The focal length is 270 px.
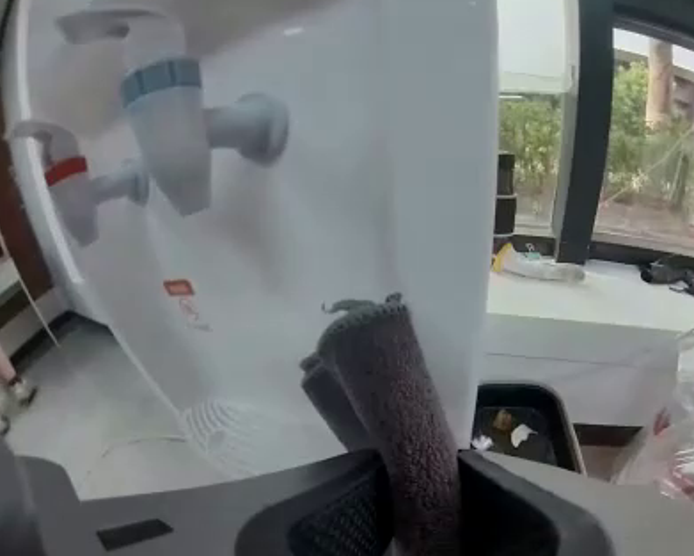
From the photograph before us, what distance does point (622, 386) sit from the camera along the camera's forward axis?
31.9cm

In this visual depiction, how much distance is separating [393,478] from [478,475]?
1.21 inches

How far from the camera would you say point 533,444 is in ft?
1.194

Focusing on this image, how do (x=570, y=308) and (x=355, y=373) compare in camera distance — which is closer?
(x=355, y=373)

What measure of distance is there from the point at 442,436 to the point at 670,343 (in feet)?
1.827

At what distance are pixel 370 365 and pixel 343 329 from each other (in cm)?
1.6

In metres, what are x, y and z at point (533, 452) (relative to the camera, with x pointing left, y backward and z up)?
(-0.335, -0.354, -0.327)

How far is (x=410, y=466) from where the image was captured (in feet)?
0.250

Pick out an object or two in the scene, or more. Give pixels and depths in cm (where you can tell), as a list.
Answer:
- folded cloth [386, 409]: 8.3 cm
- taps [169, 112]

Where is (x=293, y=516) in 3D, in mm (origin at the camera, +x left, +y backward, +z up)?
(18, -56, -60)

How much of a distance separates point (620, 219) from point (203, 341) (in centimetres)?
89.5

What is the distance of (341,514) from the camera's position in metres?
0.064

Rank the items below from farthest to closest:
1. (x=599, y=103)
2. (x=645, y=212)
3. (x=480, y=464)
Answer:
1. (x=645, y=212)
2. (x=599, y=103)
3. (x=480, y=464)

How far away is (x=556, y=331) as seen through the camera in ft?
1.184

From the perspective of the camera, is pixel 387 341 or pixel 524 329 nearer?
pixel 387 341

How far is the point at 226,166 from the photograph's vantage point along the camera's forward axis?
0.421 feet

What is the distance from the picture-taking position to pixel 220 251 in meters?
0.152

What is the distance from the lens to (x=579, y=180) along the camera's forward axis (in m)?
0.431
